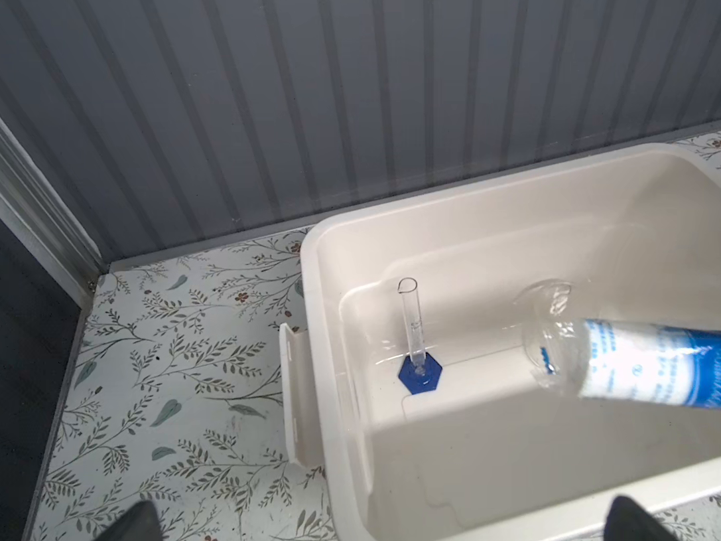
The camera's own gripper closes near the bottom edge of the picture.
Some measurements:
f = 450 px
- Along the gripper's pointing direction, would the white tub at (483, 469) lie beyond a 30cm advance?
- No.
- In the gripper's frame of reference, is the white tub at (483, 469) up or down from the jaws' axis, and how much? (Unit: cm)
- 22.9cm down.
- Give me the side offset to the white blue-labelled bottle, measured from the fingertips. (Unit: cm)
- 9.5cm right.
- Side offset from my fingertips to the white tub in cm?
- 9.2cm right.
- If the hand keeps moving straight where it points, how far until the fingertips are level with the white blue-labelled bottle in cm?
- 9.6cm.
